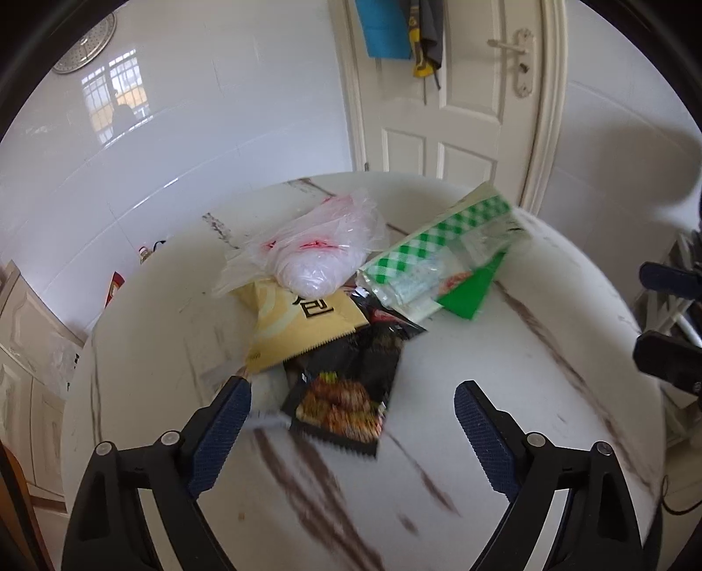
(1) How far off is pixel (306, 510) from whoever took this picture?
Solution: Approx. 4.1 in.
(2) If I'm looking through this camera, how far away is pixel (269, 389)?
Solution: Approx. 6.0 in.
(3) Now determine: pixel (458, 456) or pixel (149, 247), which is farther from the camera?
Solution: Pixel (149, 247).
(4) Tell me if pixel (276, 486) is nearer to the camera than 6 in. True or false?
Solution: True.
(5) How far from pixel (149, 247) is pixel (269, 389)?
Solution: Approx. 42.5 in.
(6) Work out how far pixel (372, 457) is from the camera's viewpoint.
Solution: Approx. 4.8 in.
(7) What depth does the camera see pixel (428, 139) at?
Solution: Approx. 35.4 in.
